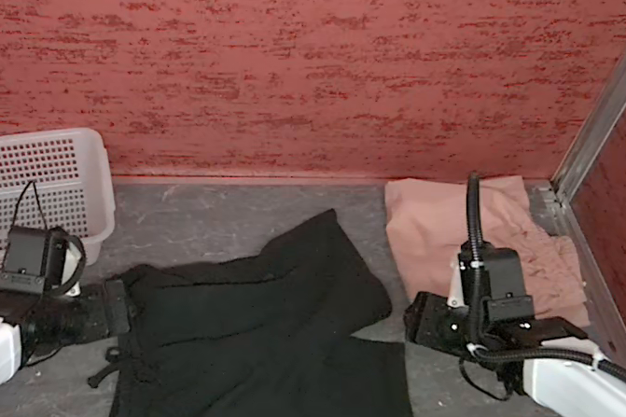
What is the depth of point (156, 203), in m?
1.205
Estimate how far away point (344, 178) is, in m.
1.269
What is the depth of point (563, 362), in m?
0.600
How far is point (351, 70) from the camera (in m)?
1.079
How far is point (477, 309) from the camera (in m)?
0.706
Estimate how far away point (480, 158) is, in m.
1.235
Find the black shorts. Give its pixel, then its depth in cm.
(257, 391), 95.2 cm
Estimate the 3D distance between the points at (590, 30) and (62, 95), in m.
0.831
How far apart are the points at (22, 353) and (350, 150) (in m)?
0.765
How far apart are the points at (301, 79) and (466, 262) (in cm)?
47.3
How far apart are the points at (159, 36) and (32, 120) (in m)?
0.286
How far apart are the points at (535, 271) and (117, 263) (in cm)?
66.7
